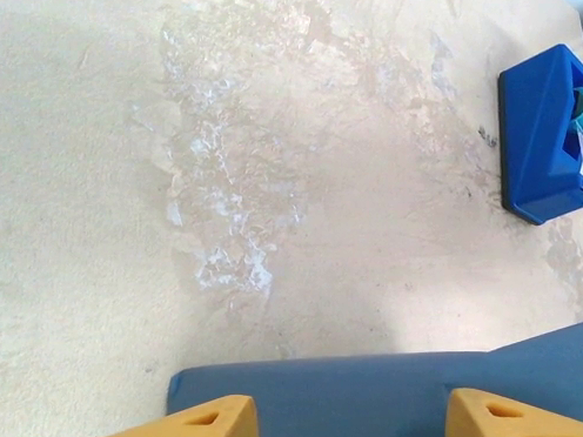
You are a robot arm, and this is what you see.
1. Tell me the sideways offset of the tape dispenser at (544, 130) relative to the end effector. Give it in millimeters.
175 to the right
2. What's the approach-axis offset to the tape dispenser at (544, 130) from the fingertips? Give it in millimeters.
343
